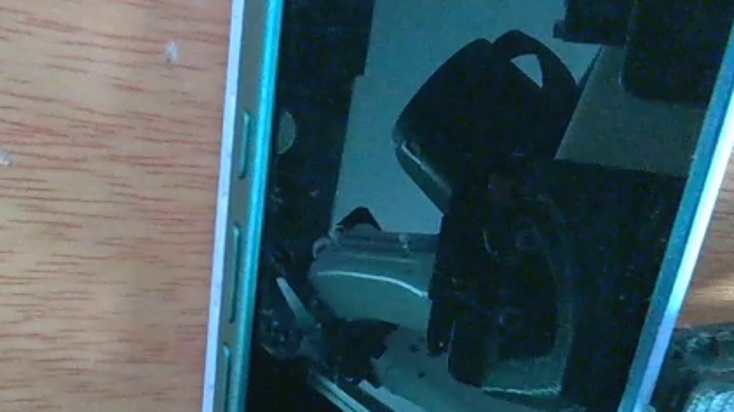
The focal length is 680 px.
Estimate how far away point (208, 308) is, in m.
0.095
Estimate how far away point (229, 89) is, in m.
0.085
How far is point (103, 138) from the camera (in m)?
0.082
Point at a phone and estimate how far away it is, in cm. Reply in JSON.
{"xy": [492, 74], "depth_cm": 8.9}
